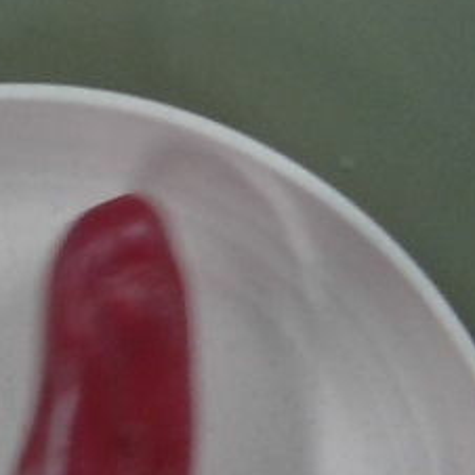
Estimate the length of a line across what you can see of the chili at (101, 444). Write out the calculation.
Actual span ≈ 3.4 cm
Endpoints: (25, 444), (191, 445)
Span in the image = √((191 − 25)² + (445 − 444)²) = 166 px
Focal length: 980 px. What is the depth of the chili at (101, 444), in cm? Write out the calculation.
Depth = focal length × actual span ÷ span in the image = 980 × 3.4 ÷ 166 = 20.1 cm
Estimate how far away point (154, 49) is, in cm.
20.7
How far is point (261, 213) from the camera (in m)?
0.192
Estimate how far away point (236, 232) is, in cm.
19.7
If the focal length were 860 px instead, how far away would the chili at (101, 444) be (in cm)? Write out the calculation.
Depth = focal length × actual span ÷ span in the image = 860 × 3.4 ÷ 166 = 17.6 cm
